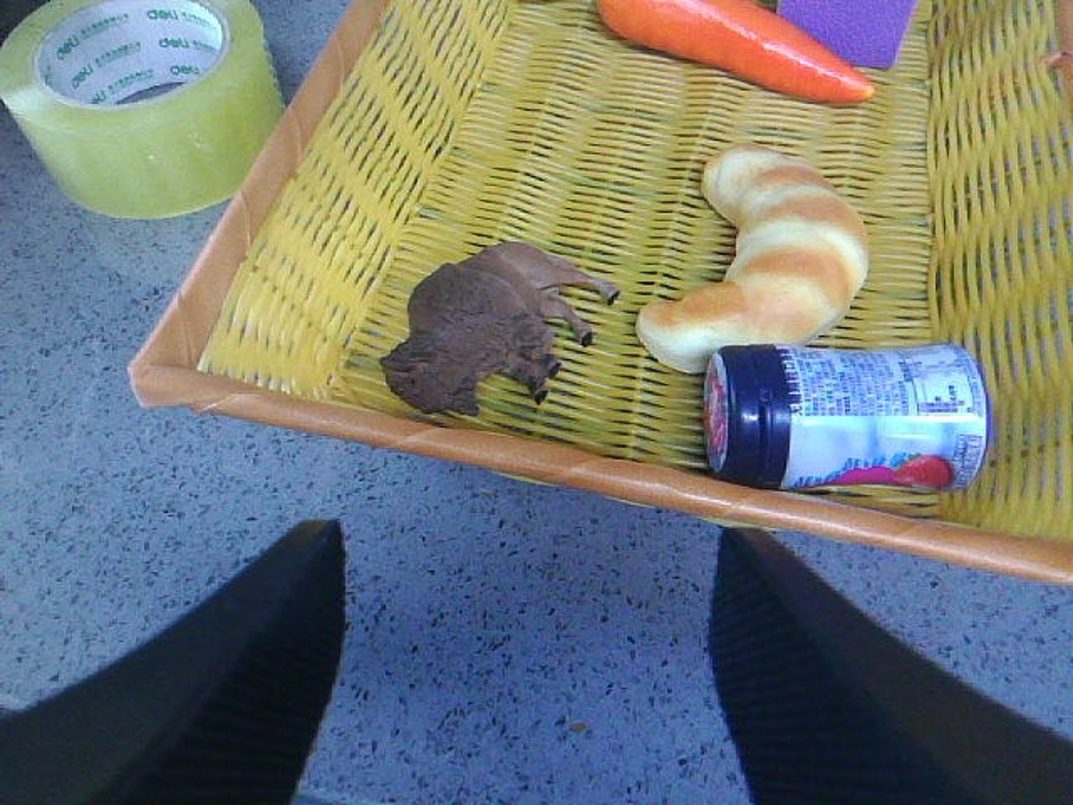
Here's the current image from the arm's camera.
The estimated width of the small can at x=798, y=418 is 4.3cm.
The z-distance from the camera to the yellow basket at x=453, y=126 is 37.3cm.
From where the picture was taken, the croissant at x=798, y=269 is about 29.6cm away.
